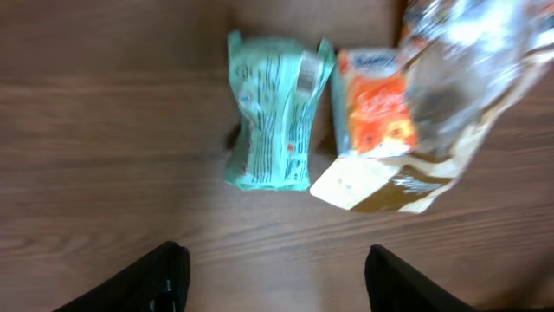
What do the fingertips have to move, sideways, up/down and forward/back, to reach the orange packet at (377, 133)?
Right: 6.6 cm; up: 0.4 cm; forward: 10.3 cm

